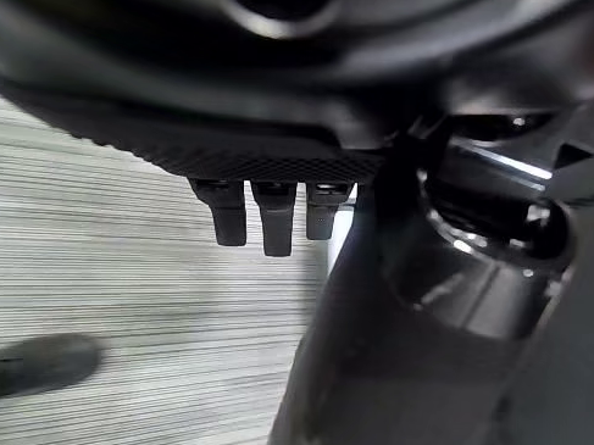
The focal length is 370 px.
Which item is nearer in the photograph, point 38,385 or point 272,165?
point 272,165

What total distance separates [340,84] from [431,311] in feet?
0.162

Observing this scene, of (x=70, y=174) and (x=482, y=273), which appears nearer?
(x=482, y=273)

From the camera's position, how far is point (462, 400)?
0.083m

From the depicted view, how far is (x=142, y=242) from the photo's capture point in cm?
57.0

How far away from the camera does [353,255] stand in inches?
3.56

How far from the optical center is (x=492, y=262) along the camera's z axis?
6.6 centimetres

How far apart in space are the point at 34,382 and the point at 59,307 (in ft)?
0.335

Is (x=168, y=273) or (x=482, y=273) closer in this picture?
(x=482, y=273)

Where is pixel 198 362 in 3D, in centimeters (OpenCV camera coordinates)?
(-15.7, 22.5, 58.5)

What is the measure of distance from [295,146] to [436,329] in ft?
0.160

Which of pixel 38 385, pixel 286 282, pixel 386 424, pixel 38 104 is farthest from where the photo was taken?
pixel 286 282

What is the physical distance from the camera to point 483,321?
7.1 cm

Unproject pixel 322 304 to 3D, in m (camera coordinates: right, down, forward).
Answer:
(0.008, 0.024, 0.105)

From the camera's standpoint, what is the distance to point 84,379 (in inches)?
20.67

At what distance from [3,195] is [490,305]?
24.29 inches

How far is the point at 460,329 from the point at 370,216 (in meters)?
0.031

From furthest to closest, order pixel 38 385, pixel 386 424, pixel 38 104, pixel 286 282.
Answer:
1. pixel 286 282
2. pixel 38 385
3. pixel 386 424
4. pixel 38 104

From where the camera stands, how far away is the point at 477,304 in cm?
7.0

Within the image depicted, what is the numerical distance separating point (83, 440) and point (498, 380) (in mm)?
623

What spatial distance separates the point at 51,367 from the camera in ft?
1.676

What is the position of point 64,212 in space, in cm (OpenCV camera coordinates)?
(-32.4, -1.2, 53.7)

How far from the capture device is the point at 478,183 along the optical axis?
7.4 centimetres
